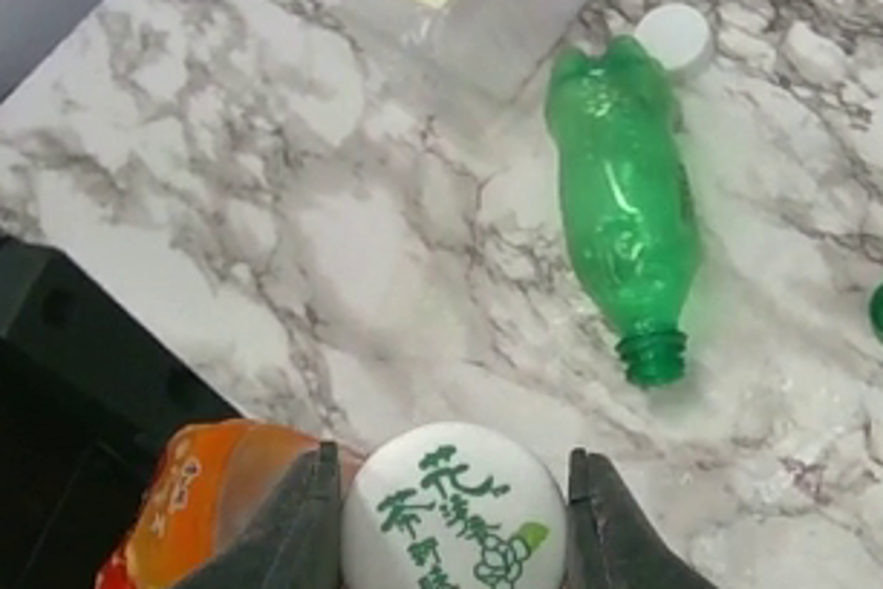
wondering how long the slim green bottle at (610, 111) is
1: 15.5 cm
2: 30.2 cm
1

How wide does the slim green bottle at (610, 111) measure?
1: 5.8 cm
2: 9.0 cm
1

For the log: distance between the slim green bottle at (610, 111) and the small white cap at (673, 36)?
1: 4.5 cm
2: 8.3 cm
2

Tell me the distance from the viewpoint to the small white cap at (673, 36).
1: 35.5 cm
2: 56.7 cm
2

